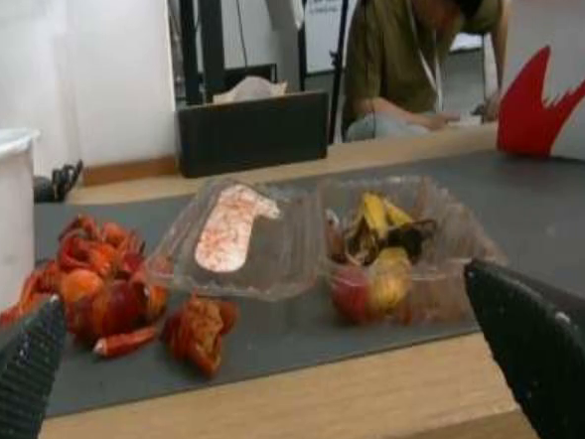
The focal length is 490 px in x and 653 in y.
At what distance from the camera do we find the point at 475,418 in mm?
212

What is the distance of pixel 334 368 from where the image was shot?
245mm

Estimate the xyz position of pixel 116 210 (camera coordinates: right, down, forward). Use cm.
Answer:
(-20.4, -0.8, 54.5)

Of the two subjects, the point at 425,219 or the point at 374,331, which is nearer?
the point at 374,331

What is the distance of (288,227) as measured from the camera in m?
0.37

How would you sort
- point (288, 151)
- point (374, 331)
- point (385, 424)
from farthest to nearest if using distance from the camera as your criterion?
1. point (288, 151)
2. point (374, 331)
3. point (385, 424)

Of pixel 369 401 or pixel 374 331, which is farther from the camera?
pixel 374 331

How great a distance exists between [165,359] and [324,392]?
0.291ft

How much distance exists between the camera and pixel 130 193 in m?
0.65

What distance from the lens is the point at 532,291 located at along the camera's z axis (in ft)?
0.34

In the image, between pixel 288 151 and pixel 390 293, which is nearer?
pixel 390 293

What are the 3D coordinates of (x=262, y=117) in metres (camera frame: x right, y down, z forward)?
(-0.045, -0.109, 0.708)

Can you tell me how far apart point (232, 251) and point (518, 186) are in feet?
1.17

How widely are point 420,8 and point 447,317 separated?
4.856ft

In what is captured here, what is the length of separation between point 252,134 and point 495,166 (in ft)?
1.02

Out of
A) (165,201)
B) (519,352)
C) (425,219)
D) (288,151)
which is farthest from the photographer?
(288,151)

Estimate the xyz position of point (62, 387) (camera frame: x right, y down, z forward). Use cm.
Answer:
(-11.9, 6.5, 23.5)

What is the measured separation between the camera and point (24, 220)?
0.31 m

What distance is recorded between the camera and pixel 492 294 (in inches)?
4.54

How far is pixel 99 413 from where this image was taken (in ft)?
0.71

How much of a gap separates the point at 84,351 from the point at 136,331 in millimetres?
31

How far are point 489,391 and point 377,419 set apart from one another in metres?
0.05

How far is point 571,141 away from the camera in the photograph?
604 mm
